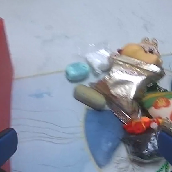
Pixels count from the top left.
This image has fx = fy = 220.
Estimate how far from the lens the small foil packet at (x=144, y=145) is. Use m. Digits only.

0.25

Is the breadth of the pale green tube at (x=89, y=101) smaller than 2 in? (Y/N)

Y

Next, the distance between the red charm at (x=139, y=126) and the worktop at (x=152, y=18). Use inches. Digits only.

13

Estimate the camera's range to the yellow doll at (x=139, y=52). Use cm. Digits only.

35

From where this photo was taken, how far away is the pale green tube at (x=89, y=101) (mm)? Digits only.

313

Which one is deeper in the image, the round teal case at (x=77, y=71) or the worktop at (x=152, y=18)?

worktop

